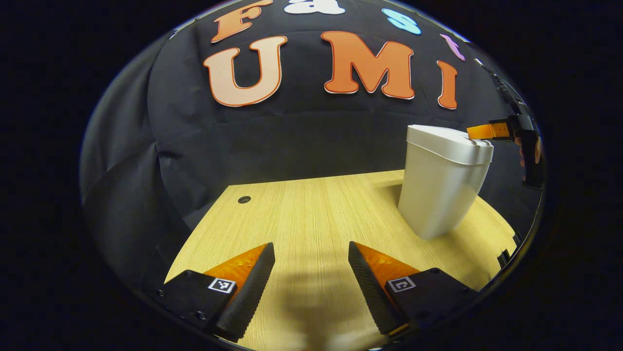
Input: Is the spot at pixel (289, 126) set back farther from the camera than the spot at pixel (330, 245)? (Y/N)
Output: Y
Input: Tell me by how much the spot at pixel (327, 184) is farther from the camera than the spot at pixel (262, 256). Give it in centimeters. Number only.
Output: 48.8
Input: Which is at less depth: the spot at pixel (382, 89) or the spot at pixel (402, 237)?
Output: spot at pixel (402, 237)
